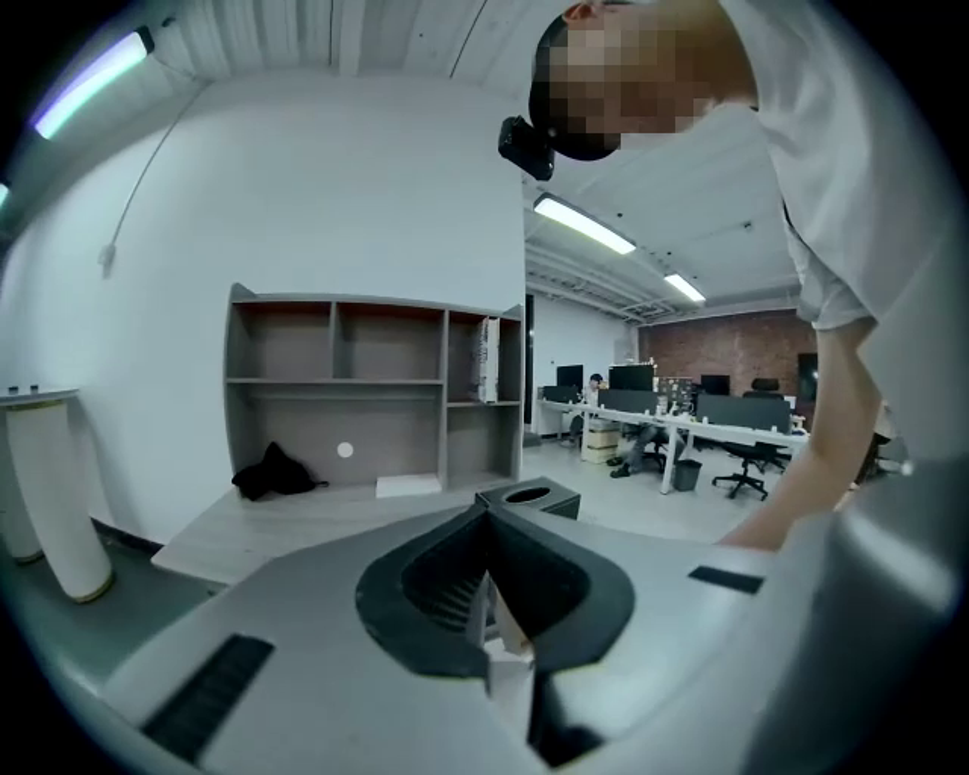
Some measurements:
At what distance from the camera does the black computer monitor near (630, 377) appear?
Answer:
The black computer monitor near (630, 377) sits 2480 millimetres from the camera.
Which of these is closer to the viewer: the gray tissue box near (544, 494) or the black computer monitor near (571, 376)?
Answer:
In this photo, of the gray tissue box near (544, 494) and the black computer monitor near (571, 376), the one closer to the camera is the gray tissue box.
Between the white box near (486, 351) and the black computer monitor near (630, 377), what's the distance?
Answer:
The white box near (486, 351) and the black computer monitor near (630, 377) sit about 2553 millimetres from each other.
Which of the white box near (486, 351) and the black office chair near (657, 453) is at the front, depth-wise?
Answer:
Looking at the white box near (486, 351) and the black office chair near (657, 453), what sits nearer the lens is the white box.
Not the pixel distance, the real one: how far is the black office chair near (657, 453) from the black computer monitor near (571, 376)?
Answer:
The distance of the black office chair near (657, 453) from the black computer monitor near (571, 376) is about 1776 millimetres.
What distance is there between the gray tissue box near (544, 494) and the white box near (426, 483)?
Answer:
Measured in 3D, the distance from the gray tissue box near (544, 494) to the white box near (426, 483) is 388 millimetres.
